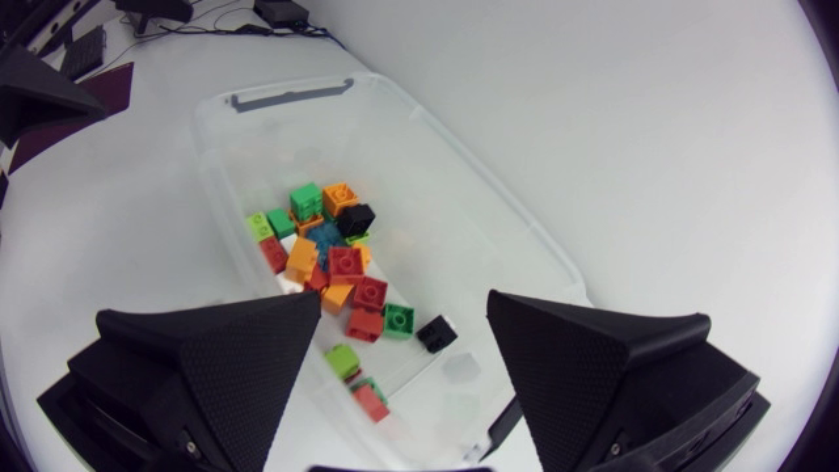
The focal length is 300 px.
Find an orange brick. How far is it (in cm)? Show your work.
Pixel: (338, 196)
Endpoints: (323, 206), (350, 189)
Span in the image = sqrt((350 - 323)**2 + (206 - 189)**2) = 32 px
True span ~ 3.8 cm
Depth = focal length * true span / span in the image = 300 * 3.8 / 32 = 35.6 cm
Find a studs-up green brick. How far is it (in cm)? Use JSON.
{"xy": [307, 197], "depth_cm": 30.4}
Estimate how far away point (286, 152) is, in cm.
27.0
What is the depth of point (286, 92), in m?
0.221
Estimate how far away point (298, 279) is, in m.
0.259
